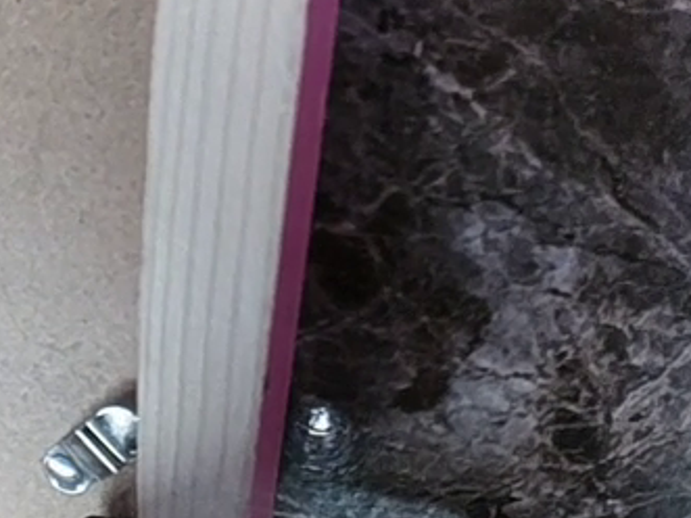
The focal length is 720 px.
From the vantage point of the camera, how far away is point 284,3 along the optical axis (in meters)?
0.070

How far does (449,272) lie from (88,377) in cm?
5.2

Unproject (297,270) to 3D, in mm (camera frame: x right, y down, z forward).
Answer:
(-6, 1, 84)

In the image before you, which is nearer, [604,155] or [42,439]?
[604,155]

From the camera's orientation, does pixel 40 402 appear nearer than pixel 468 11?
No

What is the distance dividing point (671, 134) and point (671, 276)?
0.018 meters

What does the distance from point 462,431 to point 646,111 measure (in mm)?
48

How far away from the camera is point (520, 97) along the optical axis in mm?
80

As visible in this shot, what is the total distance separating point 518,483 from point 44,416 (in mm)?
70

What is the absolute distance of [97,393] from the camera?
0.319 ft

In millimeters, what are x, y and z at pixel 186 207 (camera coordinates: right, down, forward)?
(-18, -6, 78)

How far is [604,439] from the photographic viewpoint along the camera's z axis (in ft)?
0.308

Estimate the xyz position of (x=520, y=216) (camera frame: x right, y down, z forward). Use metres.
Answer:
(0.021, -0.005, 0.085)

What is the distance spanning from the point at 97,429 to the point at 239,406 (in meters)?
0.027

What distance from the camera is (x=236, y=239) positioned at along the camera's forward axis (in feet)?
0.259

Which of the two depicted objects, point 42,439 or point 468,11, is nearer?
point 468,11

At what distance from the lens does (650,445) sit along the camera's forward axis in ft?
0.306

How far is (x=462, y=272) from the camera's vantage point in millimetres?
88

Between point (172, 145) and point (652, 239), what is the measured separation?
58 millimetres

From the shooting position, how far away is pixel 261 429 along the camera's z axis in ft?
0.286

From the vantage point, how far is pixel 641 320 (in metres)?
0.087
